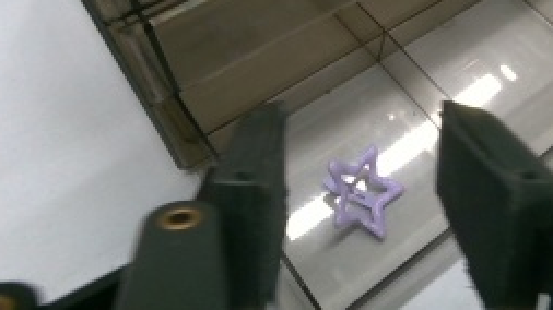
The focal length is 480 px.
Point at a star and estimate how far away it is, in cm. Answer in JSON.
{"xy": [363, 195], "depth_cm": 15.9}
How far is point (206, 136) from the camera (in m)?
0.150
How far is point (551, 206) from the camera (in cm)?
7.0
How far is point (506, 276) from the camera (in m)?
0.073
